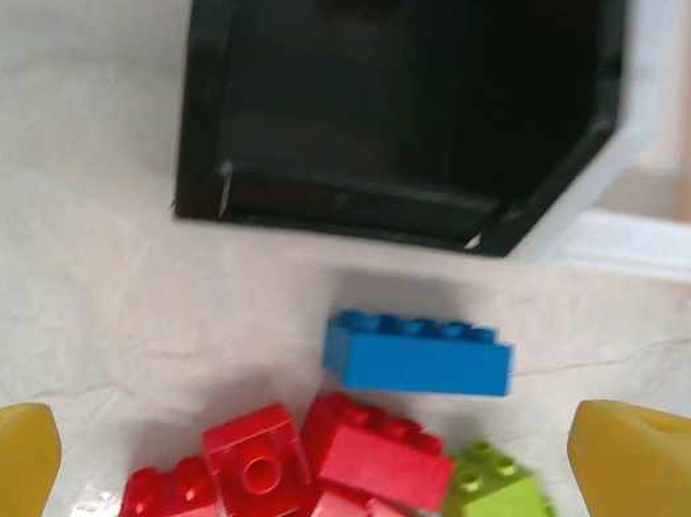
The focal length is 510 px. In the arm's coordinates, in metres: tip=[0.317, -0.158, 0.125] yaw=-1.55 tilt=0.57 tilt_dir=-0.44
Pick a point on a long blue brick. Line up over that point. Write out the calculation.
Long blue brick: pixel (378, 353)
Going straight down, the gripper lands at: (234, 343)
Offset right in the image ≈ 0.044 m
Offset up in the image ≈ -0.001 m
Image right, in the arm's axes = (cos(yaw), sin(yaw)) = (cos(-1.55), sin(-1.55)) = (0.021, -1.000)
Image up, in the arm's axes = (-sin(yaw), cos(yaw)) = (1.000, 0.021)
Move = offset right × image right + offset up × image up = 0.044 × (0.021, -1.000) + (-0.001) × (1.000, 0.021) = (0.000, -0.044) m
New position = tip + move = (0.317, -0.158) + (0.000, -0.044) = (0.317, -0.202) m
Distance to move = √(0.000² + (-0.044)²) = 0.044 m
Lined up before moving (within 0.02 m)? 0.044 ≥ 0.02, so no
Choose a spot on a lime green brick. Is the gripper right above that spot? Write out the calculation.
Lime green brick: pixel (491, 505)
Going straight down, the gripper lands at: (234, 343)
Offset right in the image ≈ 0.089 m
Offset up in the image ≈ -0.059 m
Image right, in the arm's axes = (cos(yaw), sin(yaw)) = (cos(-1.55), sin(-1.55)) = (0.021, -1.000)
Image up, in the arm's axes = (-sin(yaw), cos(yaw)) = (1.000, 0.021)
Move = offset right × image right + offset up × image up = 0.089 × (0.021, -1.000) + (-0.059) × (1.000, 0.021) = (-0.057, -0.090) m
New position = tip + move = (0.317, -0.158) + (-0.057, -0.090) = (0.260, -0.248) m
Distance to move = √((-0.057)² + (-0.090)²) = 0.107 m
Lined up (within 0.02 m)? 0.107 ≥ 0.02, so no
